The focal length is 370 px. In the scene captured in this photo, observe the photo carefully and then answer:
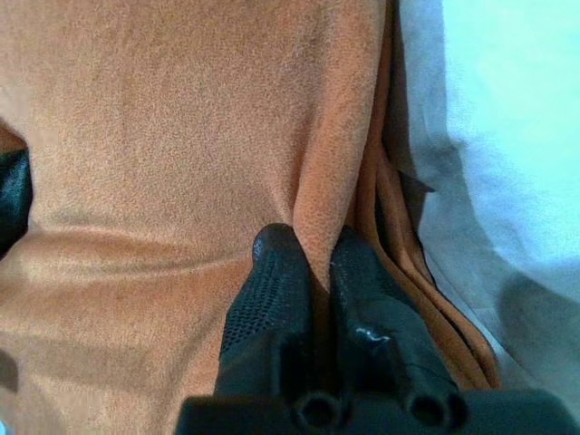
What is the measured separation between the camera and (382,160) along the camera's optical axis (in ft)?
0.328

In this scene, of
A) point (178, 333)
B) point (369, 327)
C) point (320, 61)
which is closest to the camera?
point (369, 327)

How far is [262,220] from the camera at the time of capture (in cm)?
10.4

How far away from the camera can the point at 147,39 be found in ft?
0.325

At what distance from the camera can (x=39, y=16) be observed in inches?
4.59

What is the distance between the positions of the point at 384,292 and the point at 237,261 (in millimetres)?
53

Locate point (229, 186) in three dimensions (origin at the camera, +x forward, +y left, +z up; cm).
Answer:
(10.3, 1.7, 0.8)

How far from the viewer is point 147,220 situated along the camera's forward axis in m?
0.117

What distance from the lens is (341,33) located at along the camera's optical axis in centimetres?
8.1

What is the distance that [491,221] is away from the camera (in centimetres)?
9.9

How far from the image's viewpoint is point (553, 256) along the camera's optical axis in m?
0.087

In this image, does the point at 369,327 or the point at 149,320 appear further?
the point at 149,320

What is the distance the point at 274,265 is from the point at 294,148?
3.3 cm

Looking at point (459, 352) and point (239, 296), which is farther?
point (459, 352)

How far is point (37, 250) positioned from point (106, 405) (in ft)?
0.226

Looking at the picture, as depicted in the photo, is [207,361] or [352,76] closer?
[352,76]

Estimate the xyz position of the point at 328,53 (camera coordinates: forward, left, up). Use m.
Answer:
(0.082, -0.009, 0.036)

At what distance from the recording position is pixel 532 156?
0.277 ft

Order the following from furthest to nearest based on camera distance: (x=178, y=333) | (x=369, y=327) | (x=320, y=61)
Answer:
(x=178, y=333) → (x=320, y=61) → (x=369, y=327)

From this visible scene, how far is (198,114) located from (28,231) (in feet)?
0.387

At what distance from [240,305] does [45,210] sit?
121mm

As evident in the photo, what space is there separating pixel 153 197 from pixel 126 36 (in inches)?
1.80

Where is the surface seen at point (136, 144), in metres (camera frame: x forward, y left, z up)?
(0.109, 0.045, 0.021)
